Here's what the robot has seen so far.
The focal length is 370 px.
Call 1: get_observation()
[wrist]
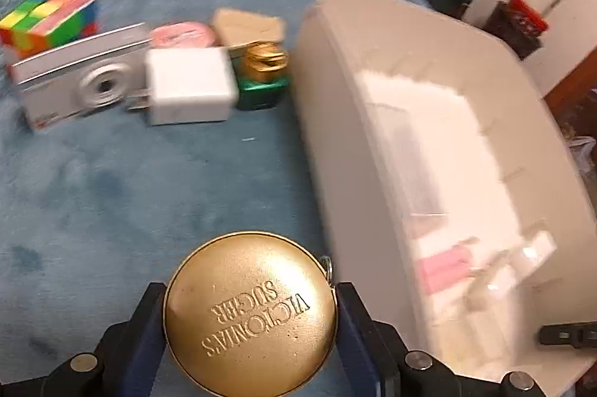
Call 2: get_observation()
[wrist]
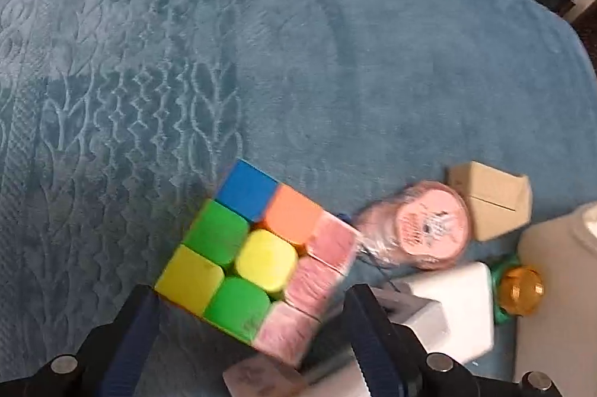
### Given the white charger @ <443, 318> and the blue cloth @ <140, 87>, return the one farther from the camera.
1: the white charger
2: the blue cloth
2

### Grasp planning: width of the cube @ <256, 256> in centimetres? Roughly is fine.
2 centimeters.

